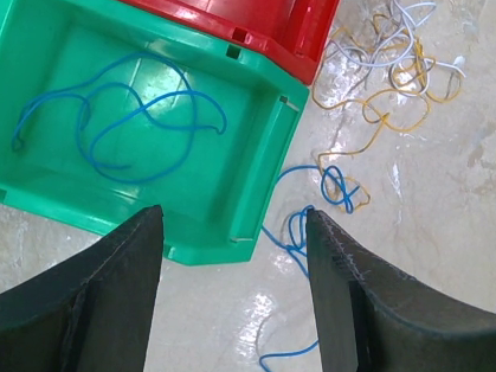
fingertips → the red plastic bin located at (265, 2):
21.6 cm
